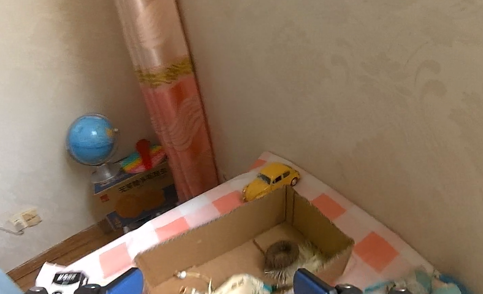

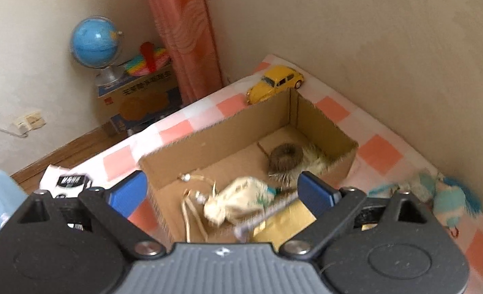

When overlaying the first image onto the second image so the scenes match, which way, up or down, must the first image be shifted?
Up

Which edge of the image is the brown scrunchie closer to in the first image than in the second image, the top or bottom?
Bottom

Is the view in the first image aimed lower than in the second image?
No

